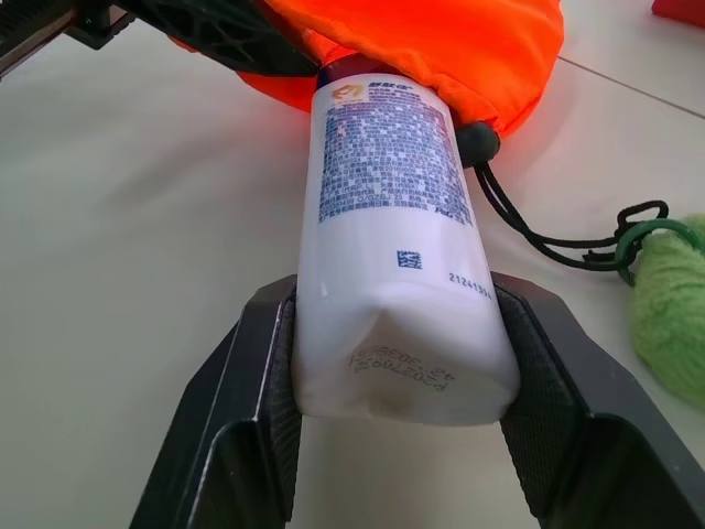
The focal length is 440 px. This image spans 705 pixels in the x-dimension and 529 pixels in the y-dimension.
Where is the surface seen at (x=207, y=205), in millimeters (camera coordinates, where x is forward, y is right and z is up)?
(160, -52, 22)

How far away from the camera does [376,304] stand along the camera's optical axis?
0.067m

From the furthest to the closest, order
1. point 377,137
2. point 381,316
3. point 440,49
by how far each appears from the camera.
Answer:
point 440,49
point 377,137
point 381,316

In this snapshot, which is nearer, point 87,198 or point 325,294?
point 325,294

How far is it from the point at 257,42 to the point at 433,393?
0.391 ft

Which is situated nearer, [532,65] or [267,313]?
[267,313]

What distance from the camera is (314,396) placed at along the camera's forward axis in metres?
0.073

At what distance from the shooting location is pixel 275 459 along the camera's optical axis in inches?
2.42

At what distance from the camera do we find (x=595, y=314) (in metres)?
0.129

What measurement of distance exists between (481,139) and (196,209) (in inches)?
4.00

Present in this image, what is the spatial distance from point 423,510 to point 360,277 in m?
0.047

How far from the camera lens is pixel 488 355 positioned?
69 mm

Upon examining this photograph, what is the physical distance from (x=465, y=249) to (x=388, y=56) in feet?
0.245

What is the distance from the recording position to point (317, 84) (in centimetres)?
13.7

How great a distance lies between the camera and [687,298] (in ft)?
0.377

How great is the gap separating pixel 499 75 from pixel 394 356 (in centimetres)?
11.6

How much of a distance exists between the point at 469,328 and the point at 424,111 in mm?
67

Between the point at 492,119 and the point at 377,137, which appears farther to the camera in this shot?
the point at 492,119

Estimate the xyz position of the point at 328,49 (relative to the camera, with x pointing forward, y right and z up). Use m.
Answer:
(0.135, -0.006, 0.067)

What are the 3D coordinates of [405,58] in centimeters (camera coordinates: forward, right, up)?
(12.5, 1.7, 5.9)

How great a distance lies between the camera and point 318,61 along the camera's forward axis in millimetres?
139

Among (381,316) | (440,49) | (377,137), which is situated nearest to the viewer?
(381,316)

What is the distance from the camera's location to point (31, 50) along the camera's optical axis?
0.127 metres
